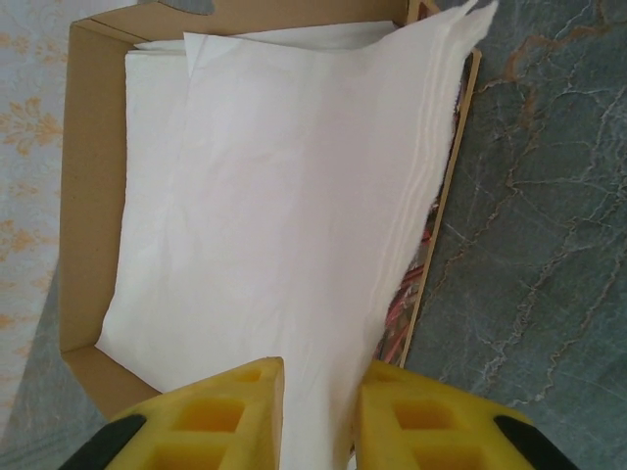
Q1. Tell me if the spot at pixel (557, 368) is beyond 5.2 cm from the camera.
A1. Yes.

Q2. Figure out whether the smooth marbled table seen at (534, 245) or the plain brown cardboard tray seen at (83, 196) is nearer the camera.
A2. The smooth marbled table.

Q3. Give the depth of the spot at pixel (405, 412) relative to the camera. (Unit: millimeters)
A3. 71 mm.

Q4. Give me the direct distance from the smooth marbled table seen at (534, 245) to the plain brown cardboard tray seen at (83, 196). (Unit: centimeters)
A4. 25.2 cm.

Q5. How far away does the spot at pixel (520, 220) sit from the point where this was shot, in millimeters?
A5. 133 mm.

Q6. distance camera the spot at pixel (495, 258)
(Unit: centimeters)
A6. 13.9 cm.

